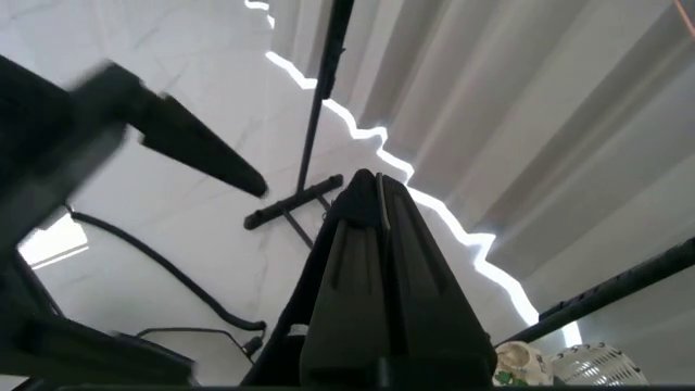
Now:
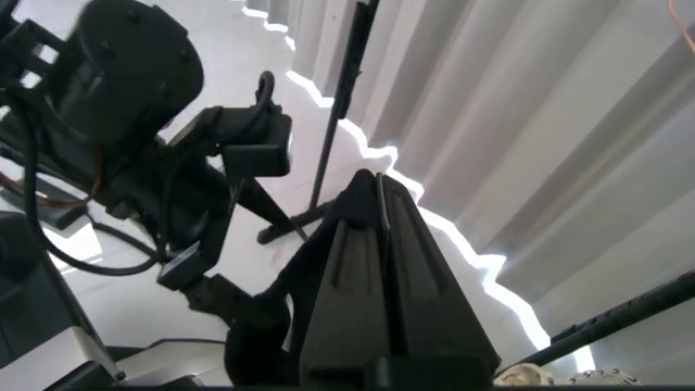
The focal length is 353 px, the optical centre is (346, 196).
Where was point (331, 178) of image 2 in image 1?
[318, 161]
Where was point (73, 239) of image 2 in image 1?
[51, 230]
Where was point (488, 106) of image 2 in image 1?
[476, 83]
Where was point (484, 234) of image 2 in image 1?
[474, 212]
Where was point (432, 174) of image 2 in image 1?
[422, 154]
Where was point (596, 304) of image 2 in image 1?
[584, 279]
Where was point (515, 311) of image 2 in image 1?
[505, 288]
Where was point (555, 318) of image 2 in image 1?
[544, 295]
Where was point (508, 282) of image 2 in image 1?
[498, 261]
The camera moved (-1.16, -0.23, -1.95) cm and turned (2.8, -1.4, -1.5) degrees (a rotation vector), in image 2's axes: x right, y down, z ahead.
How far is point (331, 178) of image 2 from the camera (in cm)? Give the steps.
Same point in image 1: (318, 161)
Lens distortion: small
Without the rotation = (318, 161) rotated by (-2.8, 1.4, 1.5) degrees = (327, 178)
Disparity in x = 327 − 331 = -4 px, too small to triangulate
Estimated depth ≈ 137.5 cm
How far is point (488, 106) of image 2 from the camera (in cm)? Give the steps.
Same point in image 1: (476, 83)
Lens distortion: small
Without the rotation = (476, 83) rotated by (-2.8, 1.4, 1.5) degrees = (487, 104)
Disparity in y = 104 − 106 = -2 px, too small to triangulate
Estimated depth ≈ 105.0 cm
